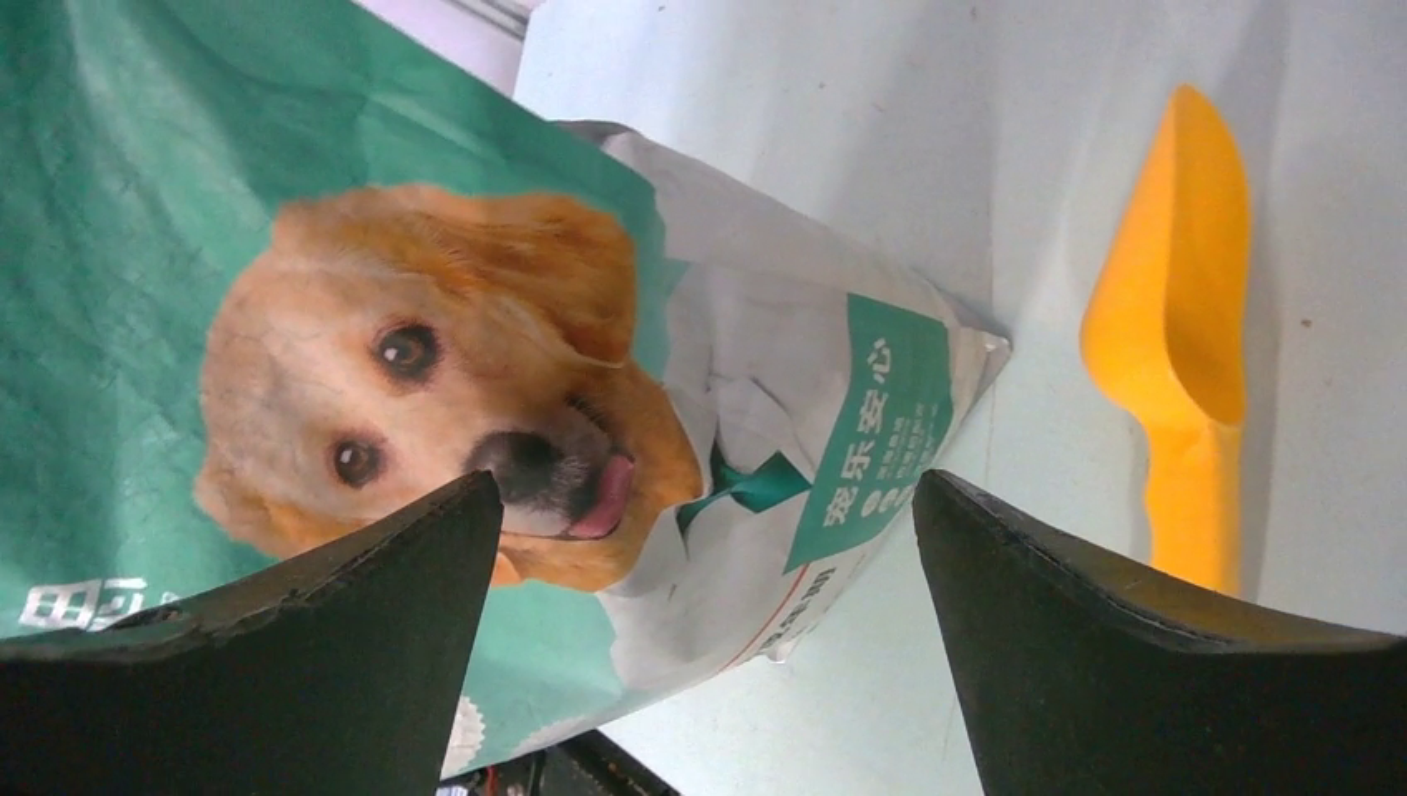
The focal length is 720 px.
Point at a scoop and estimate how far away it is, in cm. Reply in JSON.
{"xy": [1160, 335], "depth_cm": 22.9}
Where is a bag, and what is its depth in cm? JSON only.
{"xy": [359, 294], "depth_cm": 13.8}
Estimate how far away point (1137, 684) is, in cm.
7.3
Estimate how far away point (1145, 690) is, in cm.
7.1
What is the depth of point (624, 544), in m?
0.170
